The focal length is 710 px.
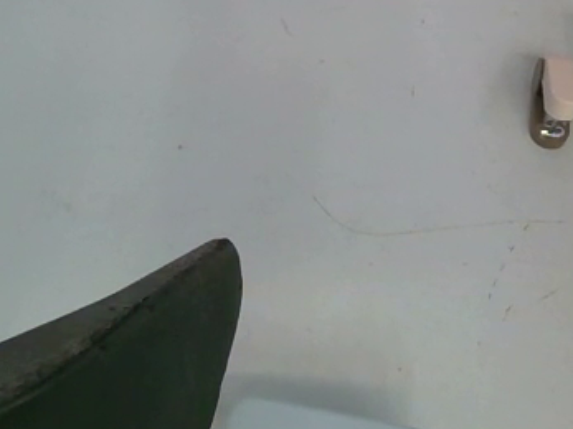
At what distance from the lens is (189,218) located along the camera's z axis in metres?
0.462

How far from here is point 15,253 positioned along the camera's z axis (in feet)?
1.505

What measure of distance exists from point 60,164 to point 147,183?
0.055 m

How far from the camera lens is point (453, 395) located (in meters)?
0.402

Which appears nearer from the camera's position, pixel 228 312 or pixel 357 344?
pixel 228 312

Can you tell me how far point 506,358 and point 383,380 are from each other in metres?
0.073

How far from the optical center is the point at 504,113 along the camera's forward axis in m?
0.482

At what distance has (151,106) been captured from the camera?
1.638ft

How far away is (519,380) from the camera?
403 mm

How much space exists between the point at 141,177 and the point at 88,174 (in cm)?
3.2

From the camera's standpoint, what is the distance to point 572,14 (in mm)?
520

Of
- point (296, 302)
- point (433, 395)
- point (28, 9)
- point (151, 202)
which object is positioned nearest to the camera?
point (433, 395)

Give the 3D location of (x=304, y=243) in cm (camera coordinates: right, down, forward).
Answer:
(1.3, 1.8, 44.9)

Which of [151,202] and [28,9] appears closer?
[151,202]

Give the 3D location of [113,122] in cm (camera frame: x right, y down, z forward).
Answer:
(-10.8, -6.1, 49.5)

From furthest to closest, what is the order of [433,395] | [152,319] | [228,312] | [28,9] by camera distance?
[28,9], [433,395], [228,312], [152,319]

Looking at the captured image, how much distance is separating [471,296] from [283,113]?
0.177 m

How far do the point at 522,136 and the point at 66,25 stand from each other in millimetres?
327

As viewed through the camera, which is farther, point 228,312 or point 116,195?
point 116,195

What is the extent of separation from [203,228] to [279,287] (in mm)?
61

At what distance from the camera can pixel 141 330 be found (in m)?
0.110

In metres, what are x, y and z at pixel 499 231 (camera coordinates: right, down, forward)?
(0.137, 0.012, 0.444)

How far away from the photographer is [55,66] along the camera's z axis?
51.7cm
